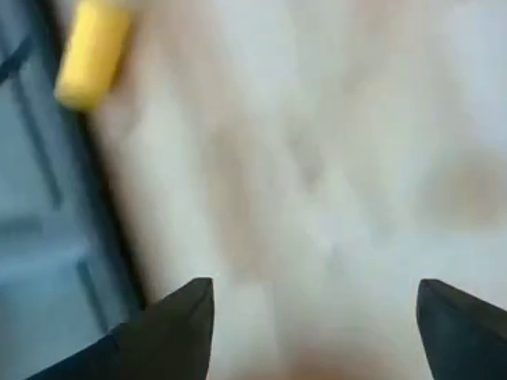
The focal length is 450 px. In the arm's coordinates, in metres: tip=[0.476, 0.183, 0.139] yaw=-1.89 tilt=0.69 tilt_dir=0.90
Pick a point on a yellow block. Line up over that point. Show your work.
Yellow block: pixel (92, 50)
Where the gripper would land: (462, 238)
Error right in the image ~ -0.203 m
Error up in the image ~ 0.100 m
Image right, in the arm's axes = (cos(yaw), sin(yaw)) = (cos(-1.89), sin(-1.89)) = (-0.314, -0.949)
Image up, in the arm's axes = (-sin(yaw), cos(yaw)) = (0.949, -0.314)
Move = error right * image right + error up * image up = -0.203 * (-0.314, -0.949) + 0.100 * (0.949, -0.314) = (0.159, 0.161) m
Goal = tip + move = (0.476, 0.183) + (0.159, 0.161) = (0.635, 0.344) m
Distance to move = sqrt(0.159**2 + 0.161**2) = 0.226 m
Lined up before moving (within 0.02 m)? 0.226 >= 0.02, so no
